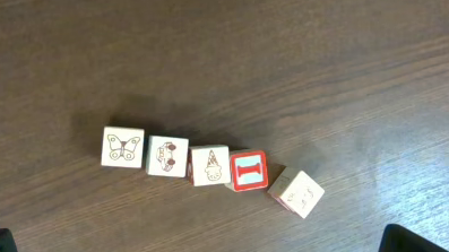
<question>Would the turned end block near (x=298, y=193) be in the half of this photo touching the neighbouring image if the neighbour went on the right?</question>
<answer>yes</answer>
<question>Which half of the picture would contain the turned end block near (x=298, y=193), right or left, after a flip that keeps the left and right edges where they are?</question>
<answer>right</answer>
